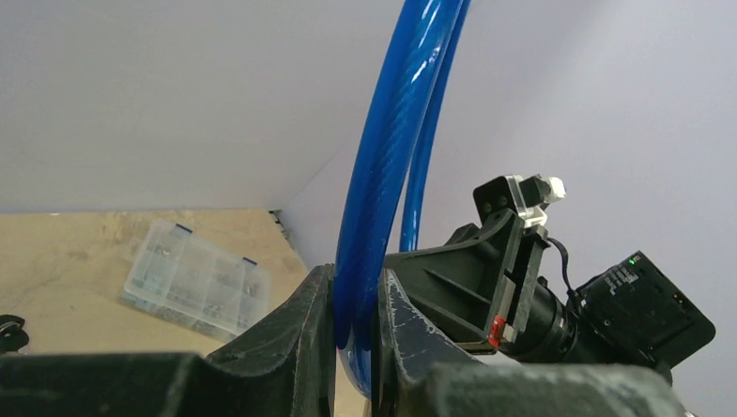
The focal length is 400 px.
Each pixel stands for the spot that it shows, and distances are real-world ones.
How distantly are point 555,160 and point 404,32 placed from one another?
66.2 centimetres

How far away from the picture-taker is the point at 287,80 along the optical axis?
0.61 meters

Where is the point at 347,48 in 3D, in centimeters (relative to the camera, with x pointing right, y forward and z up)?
(-3.2, 63.3, 25.1)

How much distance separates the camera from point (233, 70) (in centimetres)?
53.7

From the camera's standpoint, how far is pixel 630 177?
0.62m

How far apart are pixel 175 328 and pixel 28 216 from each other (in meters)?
0.23

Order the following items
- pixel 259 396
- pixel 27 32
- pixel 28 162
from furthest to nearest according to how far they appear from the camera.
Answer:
pixel 28 162
pixel 27 32
pixel 259 396

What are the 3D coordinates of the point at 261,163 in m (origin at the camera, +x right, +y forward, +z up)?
(-0.198, 0.752, 0.082)

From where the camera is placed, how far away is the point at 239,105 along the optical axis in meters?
0.60

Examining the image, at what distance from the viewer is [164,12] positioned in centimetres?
42.0

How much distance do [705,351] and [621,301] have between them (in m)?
0.45

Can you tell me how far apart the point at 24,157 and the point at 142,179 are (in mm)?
152

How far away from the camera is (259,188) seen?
2.692 ft

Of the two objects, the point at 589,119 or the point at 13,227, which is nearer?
the point at 13,227

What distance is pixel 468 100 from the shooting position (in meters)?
0.74

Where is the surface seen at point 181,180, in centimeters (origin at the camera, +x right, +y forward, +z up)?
(-30.0, 65.3, 4.4)

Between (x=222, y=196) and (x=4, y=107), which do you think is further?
(x=222, y=196)

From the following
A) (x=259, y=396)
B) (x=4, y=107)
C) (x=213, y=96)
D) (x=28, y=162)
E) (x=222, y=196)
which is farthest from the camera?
(x=222, y=196)

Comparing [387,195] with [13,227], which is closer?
[387,195]

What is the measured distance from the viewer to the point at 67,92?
0.43m

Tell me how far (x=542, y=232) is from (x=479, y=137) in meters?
0.49

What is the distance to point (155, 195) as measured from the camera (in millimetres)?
646

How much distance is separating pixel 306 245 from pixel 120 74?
0.55 m
